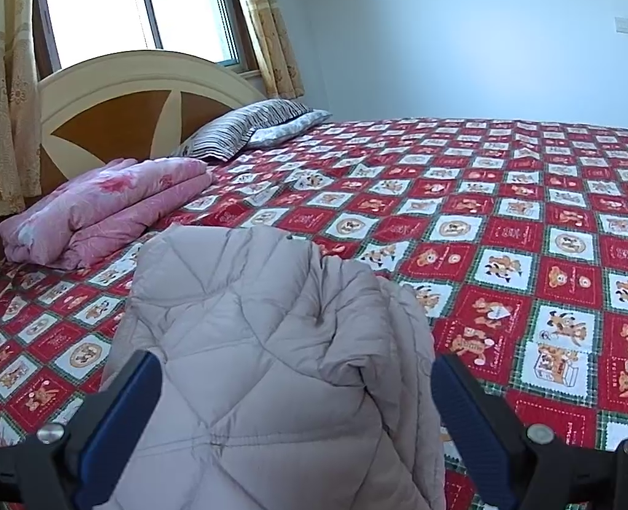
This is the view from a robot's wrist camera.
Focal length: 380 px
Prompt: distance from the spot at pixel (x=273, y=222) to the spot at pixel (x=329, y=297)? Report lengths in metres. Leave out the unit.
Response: 0.462

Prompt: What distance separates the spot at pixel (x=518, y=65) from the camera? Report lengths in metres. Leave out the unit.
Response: 1.748

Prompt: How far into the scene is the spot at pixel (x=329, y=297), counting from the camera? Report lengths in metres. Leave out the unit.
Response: 0.297

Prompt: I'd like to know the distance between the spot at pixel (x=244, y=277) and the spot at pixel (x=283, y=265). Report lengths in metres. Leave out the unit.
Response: 0.037

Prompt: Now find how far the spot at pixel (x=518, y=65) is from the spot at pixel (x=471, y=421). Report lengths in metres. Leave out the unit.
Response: 2.326

